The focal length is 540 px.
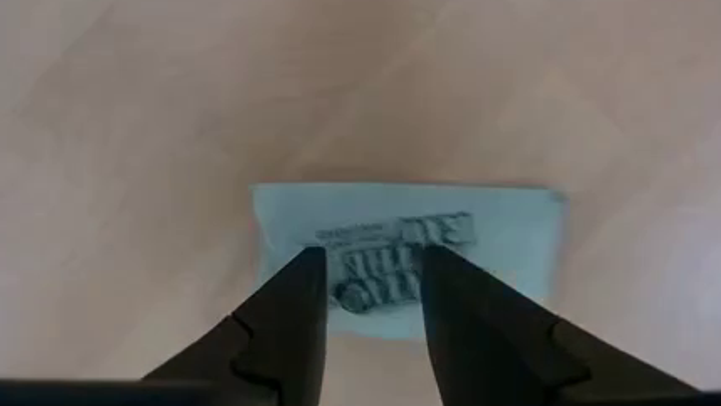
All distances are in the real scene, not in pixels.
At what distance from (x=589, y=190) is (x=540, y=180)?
0.013 meters

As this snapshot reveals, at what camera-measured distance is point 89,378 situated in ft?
0.408

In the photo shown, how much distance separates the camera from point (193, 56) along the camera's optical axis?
0.114m

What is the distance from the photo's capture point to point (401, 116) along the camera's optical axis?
4.93 inches

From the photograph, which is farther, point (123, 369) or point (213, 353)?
point (123, 369)

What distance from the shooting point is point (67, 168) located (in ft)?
0.373

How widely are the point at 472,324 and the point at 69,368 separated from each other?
3.87 inches

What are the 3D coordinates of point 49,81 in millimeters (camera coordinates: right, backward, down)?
(-67, -109, -26)

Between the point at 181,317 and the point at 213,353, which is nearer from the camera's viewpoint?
the point at 213,353

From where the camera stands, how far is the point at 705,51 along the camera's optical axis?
0.136 meters

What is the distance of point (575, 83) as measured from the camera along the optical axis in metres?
0.131

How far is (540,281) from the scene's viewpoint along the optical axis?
0.456 ft

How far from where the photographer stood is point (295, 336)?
0.071 meters

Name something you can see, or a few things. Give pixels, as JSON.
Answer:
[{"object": "green-and-white Stevia sachet", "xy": [411, 250]}]

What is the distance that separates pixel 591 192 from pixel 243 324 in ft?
0.328

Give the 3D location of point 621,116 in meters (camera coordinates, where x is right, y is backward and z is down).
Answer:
(0.062, -0.135, -0.021)

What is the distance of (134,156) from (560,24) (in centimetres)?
10.2

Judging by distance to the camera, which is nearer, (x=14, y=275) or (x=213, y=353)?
(x=213, y=353)
